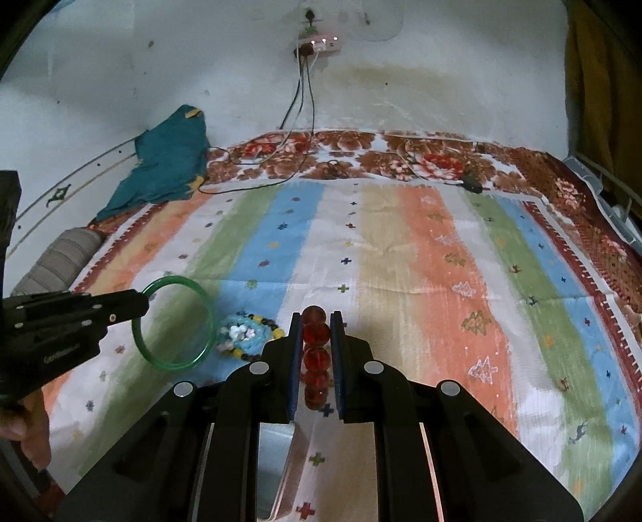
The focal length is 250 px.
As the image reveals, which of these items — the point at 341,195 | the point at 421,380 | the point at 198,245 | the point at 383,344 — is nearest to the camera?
the point at 421,380

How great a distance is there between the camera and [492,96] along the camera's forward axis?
61.6 centimetres

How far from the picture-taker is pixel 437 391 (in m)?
0.06

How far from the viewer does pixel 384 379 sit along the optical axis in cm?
7.0

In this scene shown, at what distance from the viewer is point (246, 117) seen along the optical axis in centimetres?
89.0

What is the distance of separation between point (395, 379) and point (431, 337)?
24.8 cm

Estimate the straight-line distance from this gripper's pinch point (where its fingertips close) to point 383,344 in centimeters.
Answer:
18.1

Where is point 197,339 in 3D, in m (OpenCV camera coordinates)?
(-0.174, 0.109, 0.305)

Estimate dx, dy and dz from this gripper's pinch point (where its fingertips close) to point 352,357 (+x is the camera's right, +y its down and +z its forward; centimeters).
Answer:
(1.1, -0.2, -4.4)

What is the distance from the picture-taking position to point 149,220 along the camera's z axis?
24.36 inches

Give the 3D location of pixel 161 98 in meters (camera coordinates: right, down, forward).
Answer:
(-0.801, -0.822, 0.839)

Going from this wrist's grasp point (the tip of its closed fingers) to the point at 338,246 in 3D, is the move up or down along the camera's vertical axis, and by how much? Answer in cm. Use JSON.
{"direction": "up", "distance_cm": 6.6}

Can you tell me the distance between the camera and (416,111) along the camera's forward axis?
0.76 m

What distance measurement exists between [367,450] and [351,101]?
1000 mm

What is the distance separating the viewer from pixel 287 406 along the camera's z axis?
64 millimetres

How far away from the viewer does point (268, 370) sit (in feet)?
0.24

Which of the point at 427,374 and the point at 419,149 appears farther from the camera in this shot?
the point at 419,149

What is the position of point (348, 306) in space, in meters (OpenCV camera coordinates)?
(0.037, 0.060, 0.332)

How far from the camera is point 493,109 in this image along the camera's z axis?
0.65 meters

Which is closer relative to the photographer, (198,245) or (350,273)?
(350,273)

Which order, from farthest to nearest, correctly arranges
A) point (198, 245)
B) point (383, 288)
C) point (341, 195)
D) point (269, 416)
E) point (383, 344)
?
point (341, 195), point (198, 245), point (383, 288), point (383, 344), point (269, 416)

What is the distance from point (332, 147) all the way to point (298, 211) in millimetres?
423

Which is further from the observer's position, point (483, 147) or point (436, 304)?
point (483, 147)

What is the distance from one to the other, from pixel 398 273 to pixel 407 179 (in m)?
0.41

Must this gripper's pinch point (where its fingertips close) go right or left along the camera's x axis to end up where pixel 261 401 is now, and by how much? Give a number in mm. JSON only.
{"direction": "left", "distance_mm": 20}

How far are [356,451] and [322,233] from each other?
37.9cm

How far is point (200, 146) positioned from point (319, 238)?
2.646 feet
